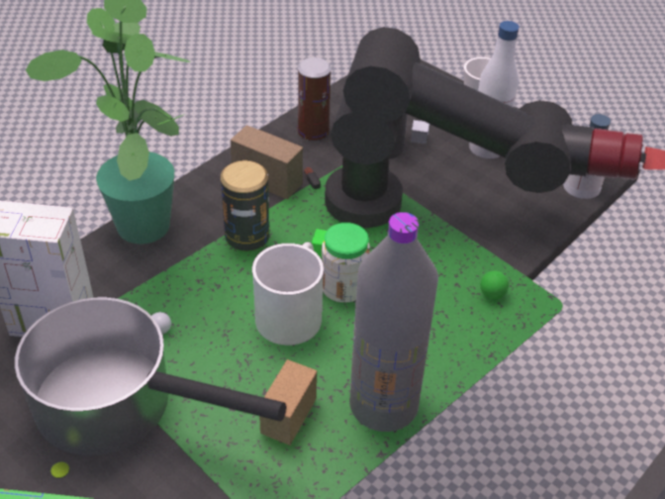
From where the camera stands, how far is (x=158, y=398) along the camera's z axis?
112.8 centimetres

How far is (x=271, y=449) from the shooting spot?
112.9 centimetres

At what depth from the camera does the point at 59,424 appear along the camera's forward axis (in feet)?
3.526

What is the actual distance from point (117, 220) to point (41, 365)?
26.0 centimetres

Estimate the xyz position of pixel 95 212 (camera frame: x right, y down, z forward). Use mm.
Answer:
(-683, -107, 2708)

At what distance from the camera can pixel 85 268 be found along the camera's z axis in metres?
1.222

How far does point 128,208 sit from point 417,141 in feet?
1.675

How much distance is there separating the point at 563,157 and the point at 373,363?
424mm

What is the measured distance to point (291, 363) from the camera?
114.9 centimetres

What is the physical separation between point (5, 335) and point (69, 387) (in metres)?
0.136

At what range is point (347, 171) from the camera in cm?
137.5

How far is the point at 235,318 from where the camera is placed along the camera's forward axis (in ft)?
4.184

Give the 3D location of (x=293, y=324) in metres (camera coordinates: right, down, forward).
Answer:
(-0.051, 0.097, 1.216)

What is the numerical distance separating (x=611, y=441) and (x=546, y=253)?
98.5 cm

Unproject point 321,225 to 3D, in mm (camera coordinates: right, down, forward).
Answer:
(-17, -37, 1411)

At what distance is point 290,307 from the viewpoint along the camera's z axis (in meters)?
1.192

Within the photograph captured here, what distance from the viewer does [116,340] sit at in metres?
1.217

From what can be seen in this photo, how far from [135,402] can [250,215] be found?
0.343 meters
